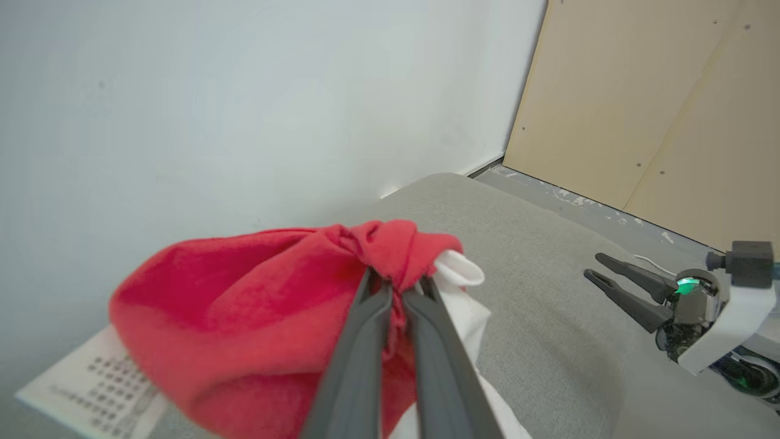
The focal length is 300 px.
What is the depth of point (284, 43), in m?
0.530
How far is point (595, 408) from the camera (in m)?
0.309
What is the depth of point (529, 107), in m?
1.228
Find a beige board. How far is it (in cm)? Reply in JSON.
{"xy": [624, 49], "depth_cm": 93.7}
